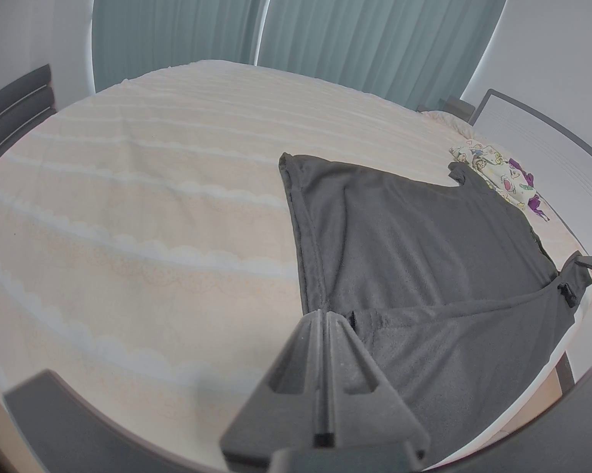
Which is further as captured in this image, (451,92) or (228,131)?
(451,92)

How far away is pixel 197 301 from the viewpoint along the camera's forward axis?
124 mm

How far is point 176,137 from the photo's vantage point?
24.6 centimetres

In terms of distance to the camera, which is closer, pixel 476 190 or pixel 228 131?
pixel 228 131

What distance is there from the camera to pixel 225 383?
0.097 m

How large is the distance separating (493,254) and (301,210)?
0.953 ft

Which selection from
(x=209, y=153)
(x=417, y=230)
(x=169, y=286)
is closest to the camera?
(x=169, y=286)

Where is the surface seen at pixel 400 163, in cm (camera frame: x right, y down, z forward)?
(20.3, -14.1, 34.1)

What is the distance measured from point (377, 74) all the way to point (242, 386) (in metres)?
1.823

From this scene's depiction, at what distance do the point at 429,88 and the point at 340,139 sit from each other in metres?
1.744

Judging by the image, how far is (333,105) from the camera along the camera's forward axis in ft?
1.791

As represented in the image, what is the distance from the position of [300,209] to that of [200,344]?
5.43 inches

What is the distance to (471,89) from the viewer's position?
1045 mm

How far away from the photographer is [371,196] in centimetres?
23.1

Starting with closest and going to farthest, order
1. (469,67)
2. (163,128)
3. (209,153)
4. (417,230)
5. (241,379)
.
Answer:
1. (241,379)
2. (417,230)
3. (209,153)
4. (163,128)
5. (469,67)

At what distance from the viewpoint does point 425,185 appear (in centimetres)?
28.5

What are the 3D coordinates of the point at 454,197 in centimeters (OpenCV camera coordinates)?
(28.8, -6.5, 29.1)

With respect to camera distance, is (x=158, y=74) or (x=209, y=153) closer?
(x=209, y=153)

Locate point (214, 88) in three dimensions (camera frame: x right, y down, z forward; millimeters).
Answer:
(-239, -400, 447)

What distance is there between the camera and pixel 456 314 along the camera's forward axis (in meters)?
0.139

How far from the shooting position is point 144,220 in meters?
0.153

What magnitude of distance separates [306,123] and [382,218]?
278mm

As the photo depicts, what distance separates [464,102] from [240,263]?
6.975 feet
